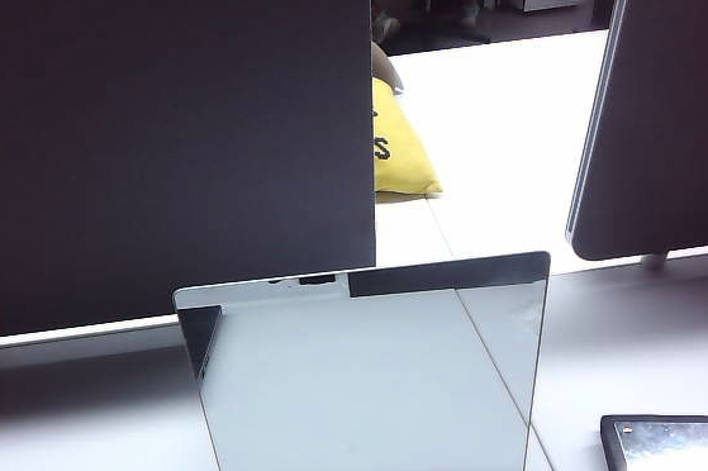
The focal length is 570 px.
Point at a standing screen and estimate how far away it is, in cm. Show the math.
Position in the image: (374, 393)
Edges: (208, 425), (533, 392)
Size in the image = √((533 − 208)² + (425 − 392)²) = 327 px
Actual size ≈ 19.4 cm
Depth = focal length × actual size / size in the image = 570 × 19.4 / 327 = 33.8 cm
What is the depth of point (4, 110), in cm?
45.6
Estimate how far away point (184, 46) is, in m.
0.434
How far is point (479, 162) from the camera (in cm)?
83.8
